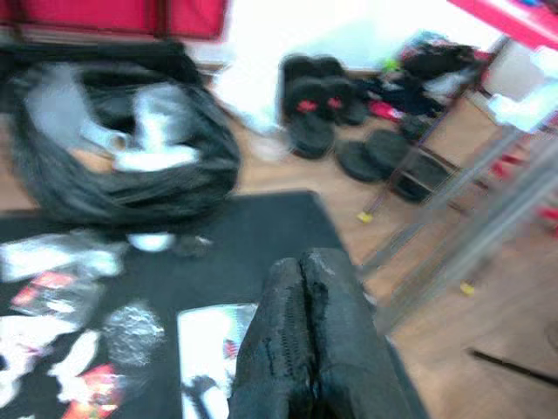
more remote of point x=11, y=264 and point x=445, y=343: point x=445, y=343
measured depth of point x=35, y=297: 27.5 inches
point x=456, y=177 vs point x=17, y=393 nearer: point x=456, y=177
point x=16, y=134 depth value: 26.1 inches
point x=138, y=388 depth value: 26.4 inches
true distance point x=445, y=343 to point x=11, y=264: 42.7 inches
